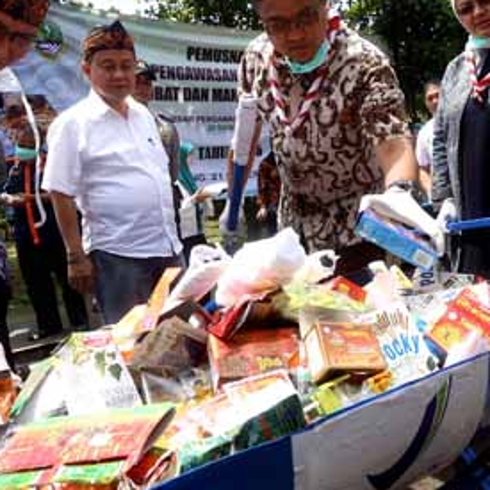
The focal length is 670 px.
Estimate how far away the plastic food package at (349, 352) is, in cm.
112.0
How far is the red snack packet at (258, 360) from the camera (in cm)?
115.4
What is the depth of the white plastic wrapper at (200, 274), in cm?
131.5
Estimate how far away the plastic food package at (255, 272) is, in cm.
127.5
